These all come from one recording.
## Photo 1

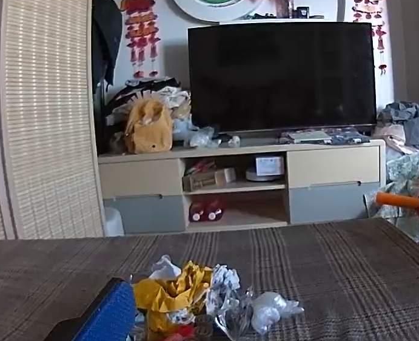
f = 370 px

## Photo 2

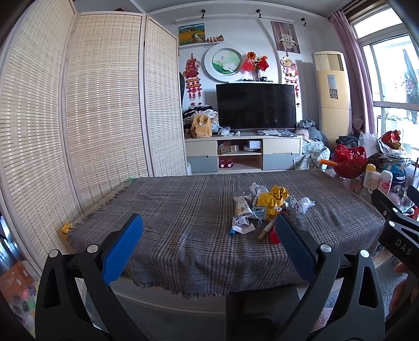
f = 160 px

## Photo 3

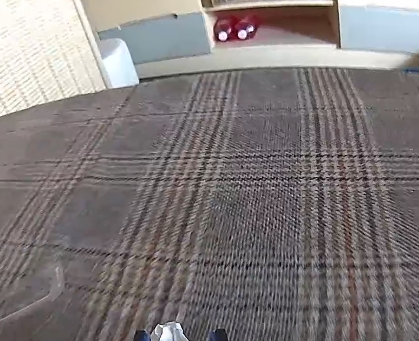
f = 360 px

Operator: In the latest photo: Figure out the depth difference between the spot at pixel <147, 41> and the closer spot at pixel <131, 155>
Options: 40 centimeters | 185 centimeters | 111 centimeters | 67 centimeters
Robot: 111 centimeters
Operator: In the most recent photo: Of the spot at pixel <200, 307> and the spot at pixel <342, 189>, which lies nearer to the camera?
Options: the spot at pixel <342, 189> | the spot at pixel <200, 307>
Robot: the spot at pixel <200, 307>
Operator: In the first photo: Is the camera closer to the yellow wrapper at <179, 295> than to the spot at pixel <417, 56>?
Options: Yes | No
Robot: Yes
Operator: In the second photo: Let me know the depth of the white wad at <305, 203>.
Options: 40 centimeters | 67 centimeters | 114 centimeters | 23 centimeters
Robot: 40 centimeters
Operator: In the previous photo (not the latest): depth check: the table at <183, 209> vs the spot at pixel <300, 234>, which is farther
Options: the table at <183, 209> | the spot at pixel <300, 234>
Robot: the table at <183, 209>
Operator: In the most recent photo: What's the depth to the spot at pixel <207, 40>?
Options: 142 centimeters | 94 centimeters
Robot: 142 centimeters
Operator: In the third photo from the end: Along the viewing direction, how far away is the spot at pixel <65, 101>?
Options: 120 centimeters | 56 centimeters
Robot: 120 centimeters
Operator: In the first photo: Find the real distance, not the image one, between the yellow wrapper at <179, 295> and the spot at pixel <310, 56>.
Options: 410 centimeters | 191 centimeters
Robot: 191 centimeters
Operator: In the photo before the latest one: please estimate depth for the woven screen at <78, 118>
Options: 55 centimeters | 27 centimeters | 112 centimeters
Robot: 55 centimeters
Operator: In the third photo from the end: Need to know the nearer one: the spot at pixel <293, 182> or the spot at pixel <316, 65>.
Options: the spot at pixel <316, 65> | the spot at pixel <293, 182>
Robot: the spot at pixel <293, 182>
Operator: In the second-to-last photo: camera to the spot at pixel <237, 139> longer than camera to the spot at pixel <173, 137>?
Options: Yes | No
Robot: Yes
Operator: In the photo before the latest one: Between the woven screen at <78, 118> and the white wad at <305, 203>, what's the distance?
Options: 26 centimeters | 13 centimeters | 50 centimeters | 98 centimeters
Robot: 98 centimeters
